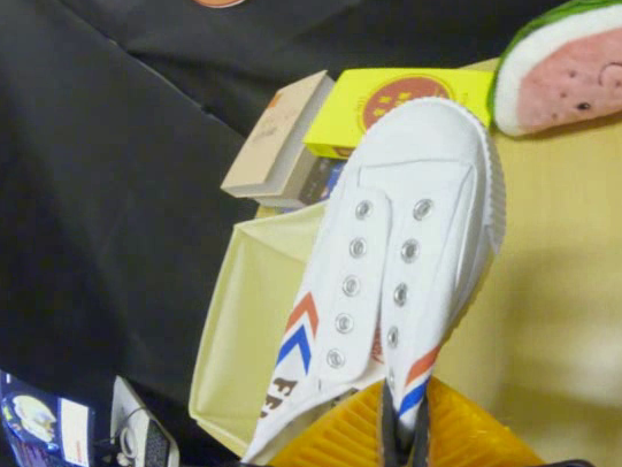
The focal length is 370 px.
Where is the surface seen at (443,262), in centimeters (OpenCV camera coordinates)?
(4.2, 1.1, 11.4)

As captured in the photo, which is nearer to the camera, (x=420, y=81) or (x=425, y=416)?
(x=425, y=416)

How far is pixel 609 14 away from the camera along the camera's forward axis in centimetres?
22.0

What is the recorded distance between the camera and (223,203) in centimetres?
105.7

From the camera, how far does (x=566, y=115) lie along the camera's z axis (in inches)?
12.71

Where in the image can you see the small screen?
[45,431]

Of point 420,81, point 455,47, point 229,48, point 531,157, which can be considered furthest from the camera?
point 229,48

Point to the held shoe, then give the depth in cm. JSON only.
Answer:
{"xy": [392, 276], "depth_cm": 12.9}

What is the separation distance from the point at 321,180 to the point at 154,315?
71.8 cm

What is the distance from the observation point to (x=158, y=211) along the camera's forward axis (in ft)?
3.18

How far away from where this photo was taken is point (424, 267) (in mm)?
119

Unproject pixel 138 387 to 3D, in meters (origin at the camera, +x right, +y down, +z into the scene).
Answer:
(-0.560, 0.517, 0.937)

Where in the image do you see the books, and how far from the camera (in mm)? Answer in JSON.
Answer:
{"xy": [293, 139], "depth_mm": 583}

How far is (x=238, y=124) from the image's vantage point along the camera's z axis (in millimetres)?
1017

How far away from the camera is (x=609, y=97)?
27.2 centimetres

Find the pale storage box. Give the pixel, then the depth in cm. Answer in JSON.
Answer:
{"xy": [243, 323], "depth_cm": 43.7}

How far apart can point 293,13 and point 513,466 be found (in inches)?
31.70

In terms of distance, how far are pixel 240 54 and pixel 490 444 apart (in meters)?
0.91

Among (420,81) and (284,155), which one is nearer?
(420,81)

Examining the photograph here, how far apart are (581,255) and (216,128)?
98.5cm

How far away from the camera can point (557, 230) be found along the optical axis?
1.052 feet
